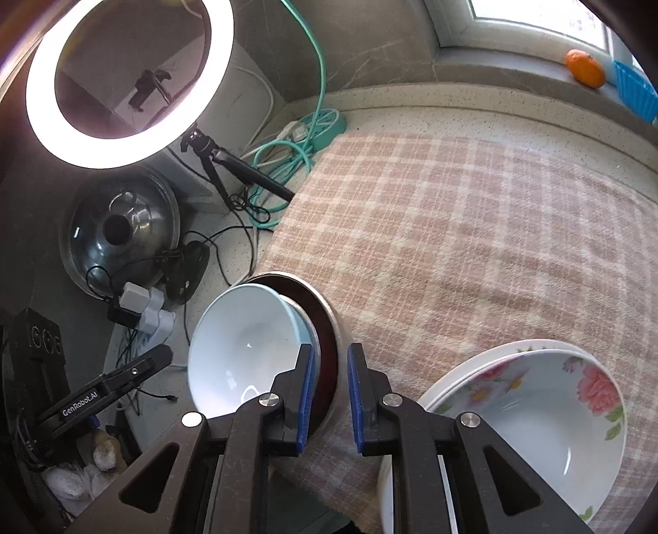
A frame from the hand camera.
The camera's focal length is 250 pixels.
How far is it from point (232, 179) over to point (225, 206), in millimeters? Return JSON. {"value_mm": 57}
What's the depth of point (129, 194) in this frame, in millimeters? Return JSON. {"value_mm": 425}
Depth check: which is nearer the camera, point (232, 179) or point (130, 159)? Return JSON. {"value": "point (130, 159)"}
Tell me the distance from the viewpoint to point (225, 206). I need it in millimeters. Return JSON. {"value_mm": 459}
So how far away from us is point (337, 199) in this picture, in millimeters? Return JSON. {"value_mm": 301}
